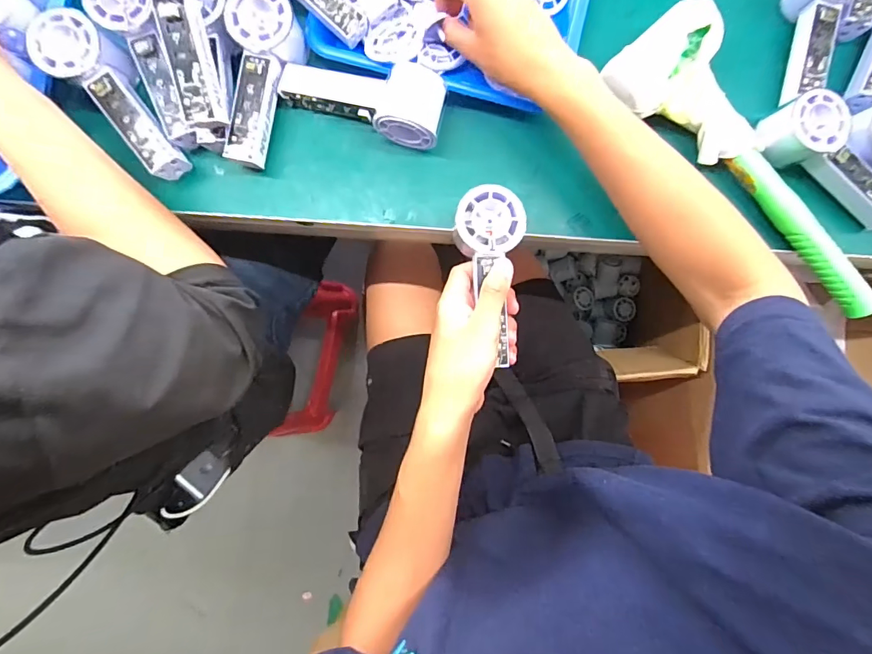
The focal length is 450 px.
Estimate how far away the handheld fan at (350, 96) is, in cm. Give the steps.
Edge pixels: (286, 64), (440, 121)
Physical span ≈ 15.2 cm
Span in pixels = √((440 - 286)² + (121 - 64)²) = 164 px
Depth = focal length · physical span / span in pixels = 450 · 15.2 / 164 = 41.7 cm
